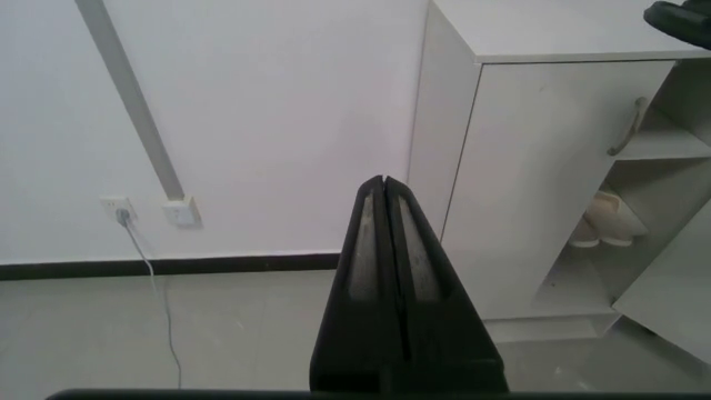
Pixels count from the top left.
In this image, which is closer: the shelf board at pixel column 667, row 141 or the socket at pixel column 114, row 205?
shelf board
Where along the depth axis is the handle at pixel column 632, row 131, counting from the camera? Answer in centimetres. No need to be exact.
45
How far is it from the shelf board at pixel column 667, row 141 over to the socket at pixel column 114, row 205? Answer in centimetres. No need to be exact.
108
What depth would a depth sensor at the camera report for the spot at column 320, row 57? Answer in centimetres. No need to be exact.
62
